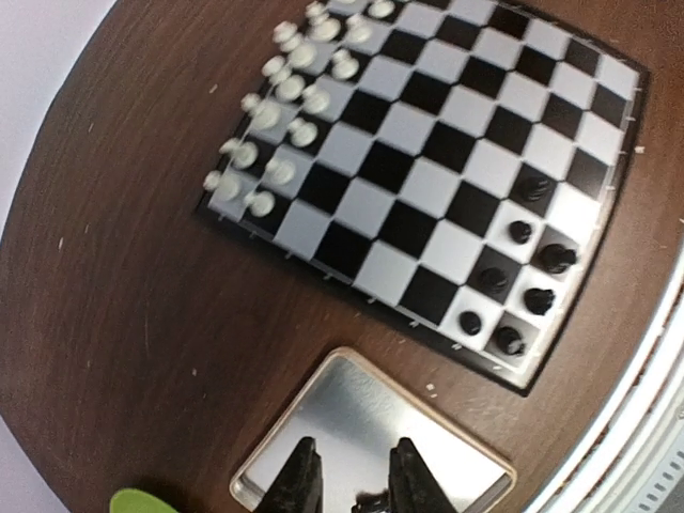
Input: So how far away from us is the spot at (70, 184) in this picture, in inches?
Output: 12.8 in
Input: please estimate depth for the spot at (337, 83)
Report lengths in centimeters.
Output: 24.4 cm
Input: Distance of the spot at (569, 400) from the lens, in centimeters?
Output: 21.7 cm
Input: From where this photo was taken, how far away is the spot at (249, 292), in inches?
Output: 10.6 in
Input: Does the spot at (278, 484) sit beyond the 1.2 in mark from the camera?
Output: Yes
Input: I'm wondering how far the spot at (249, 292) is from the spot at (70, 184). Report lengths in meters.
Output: 0.282 m
